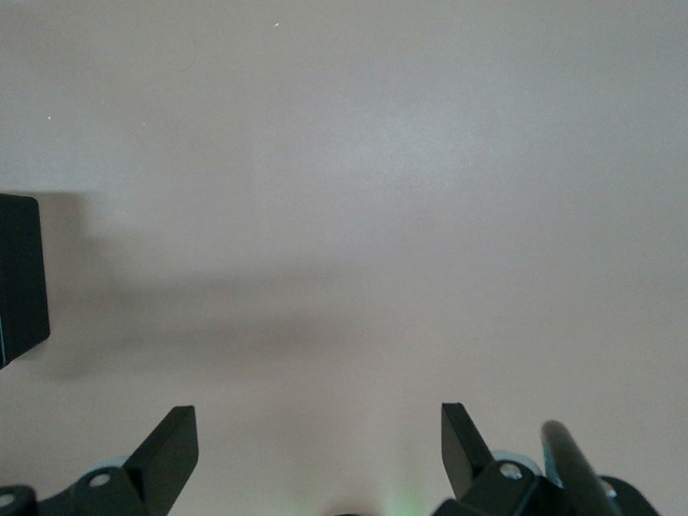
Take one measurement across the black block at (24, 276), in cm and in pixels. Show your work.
True span ≈ 21.7 cm
Endpoints: (24, 197), (24, 352)
Span in pixels = 352 − 197 = 155 px
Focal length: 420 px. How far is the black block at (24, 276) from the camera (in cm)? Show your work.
Depth = focal length × true span / span in pixels = 420 × 21.7 / 155 = 58.8 cm
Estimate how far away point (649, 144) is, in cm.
61.3
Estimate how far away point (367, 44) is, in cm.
59.5
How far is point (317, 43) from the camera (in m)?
0.595
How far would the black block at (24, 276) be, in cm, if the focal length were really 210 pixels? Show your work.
Depth = focal length × true span / span in pixels = 210 × 21.7 / 155 = 29.4 cm
